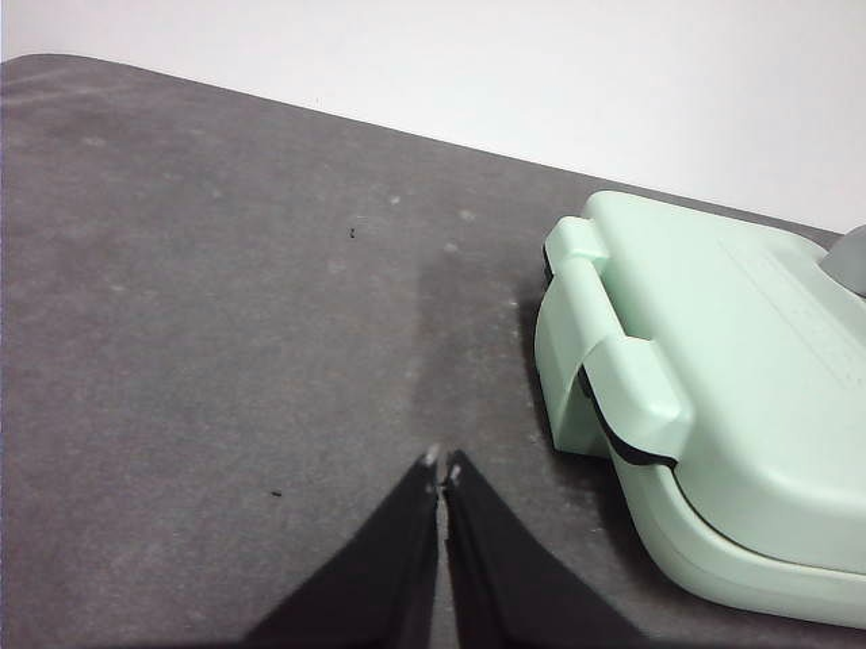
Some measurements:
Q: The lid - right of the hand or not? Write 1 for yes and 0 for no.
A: 1
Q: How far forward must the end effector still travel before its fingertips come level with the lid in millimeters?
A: 135mm.
